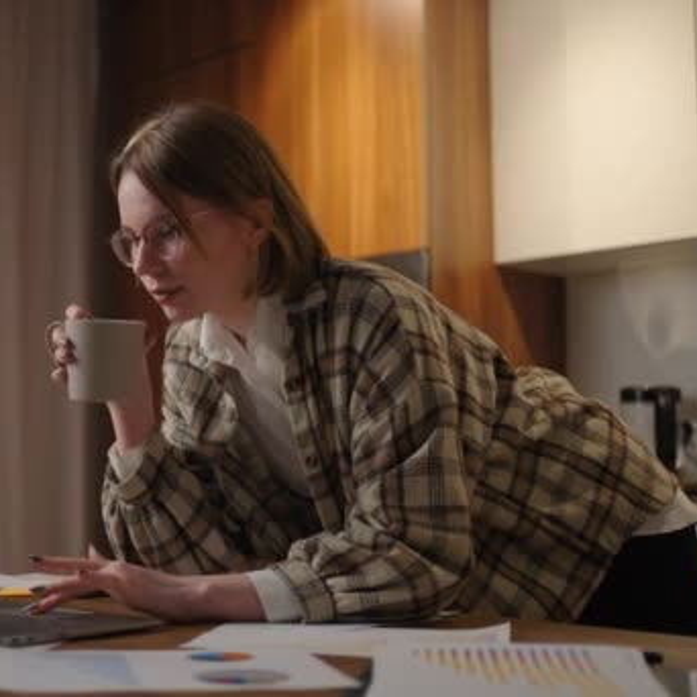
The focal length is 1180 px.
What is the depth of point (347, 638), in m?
0.916
